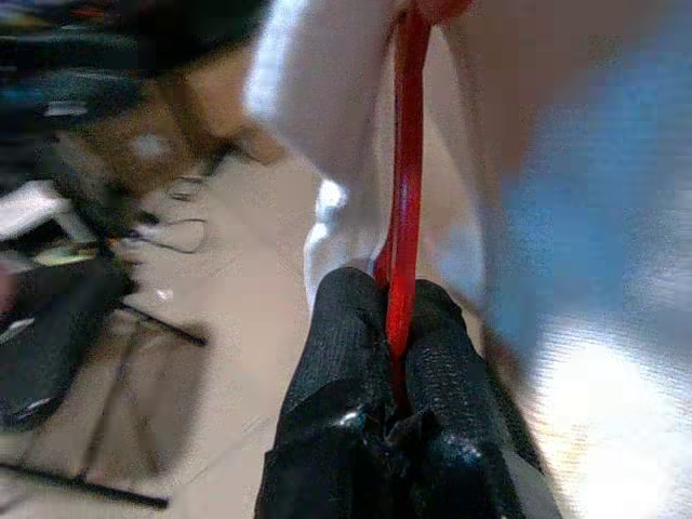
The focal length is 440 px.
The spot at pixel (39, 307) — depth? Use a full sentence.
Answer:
The spot at pixel (39, 307) appears at a camera distance of 0.848m.
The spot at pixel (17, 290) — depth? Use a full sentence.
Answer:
The spot at pixel (17, 290) appears at a camera distance of 0.878m.
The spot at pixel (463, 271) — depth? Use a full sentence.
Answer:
The spot at pixel (463, 271) appears at a camera distance of 0.094m.
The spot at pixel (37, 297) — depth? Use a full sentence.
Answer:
The spot at pixel (37, 297) appears at a camera distance of 0.863m.
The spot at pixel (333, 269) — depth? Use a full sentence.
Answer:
The spot at pixel (333, 269) appears at a camera distance of 0.094m.
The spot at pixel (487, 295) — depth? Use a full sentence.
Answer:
The spot at pixel (487, 295) appears at a camera distance of 0.088m.
